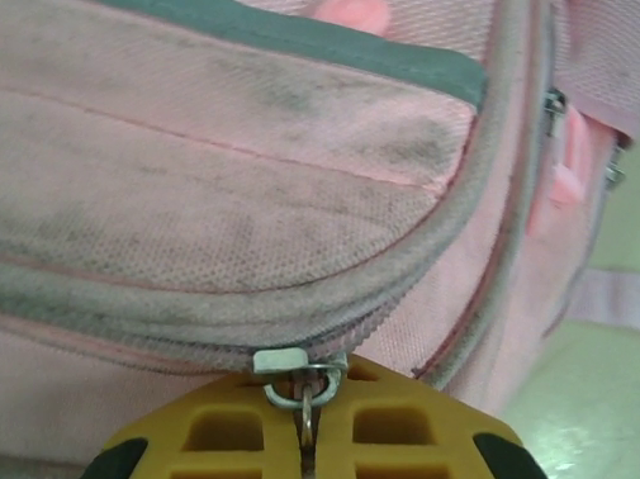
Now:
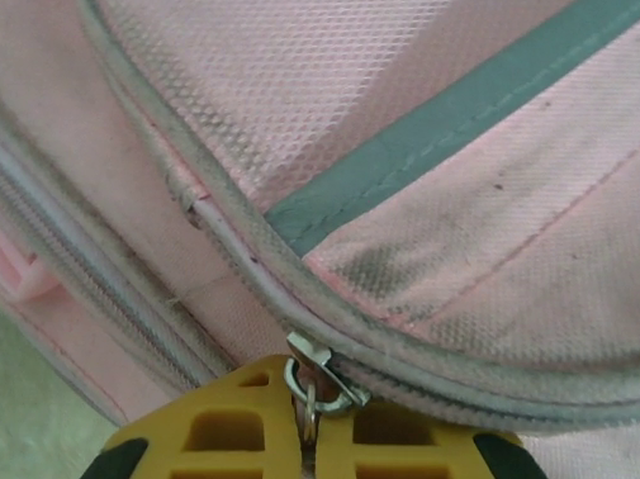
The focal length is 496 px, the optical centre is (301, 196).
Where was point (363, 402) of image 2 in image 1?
on the gripper
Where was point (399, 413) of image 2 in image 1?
on the gripper
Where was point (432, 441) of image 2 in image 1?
on the gripper
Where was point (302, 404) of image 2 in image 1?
on the gripper
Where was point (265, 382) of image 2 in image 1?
on the gripper
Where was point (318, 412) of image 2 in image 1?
on the gripper
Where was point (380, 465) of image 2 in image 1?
on the gripper
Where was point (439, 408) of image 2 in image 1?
on the gripper
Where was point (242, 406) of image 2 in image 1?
on the gripper
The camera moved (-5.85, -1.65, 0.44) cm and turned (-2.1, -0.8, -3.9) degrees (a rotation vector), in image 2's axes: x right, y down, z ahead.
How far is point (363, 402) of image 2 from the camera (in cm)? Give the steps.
In image 1: it moves with the camera, so can't triangulate
Depth ≈ 7.0 cm
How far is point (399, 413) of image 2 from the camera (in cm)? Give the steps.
In image 1: it moves with the camera, so can't triangulate
Depth ≈ 7.0 cm
